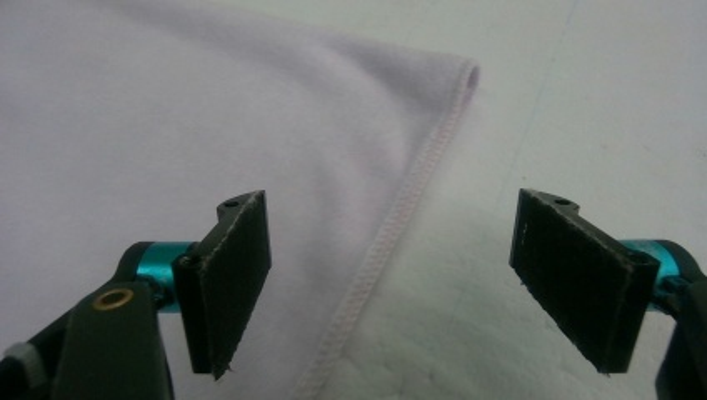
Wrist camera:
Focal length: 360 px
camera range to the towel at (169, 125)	17.4 cm.
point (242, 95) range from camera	17.9 cm.
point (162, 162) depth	16.2 cm.
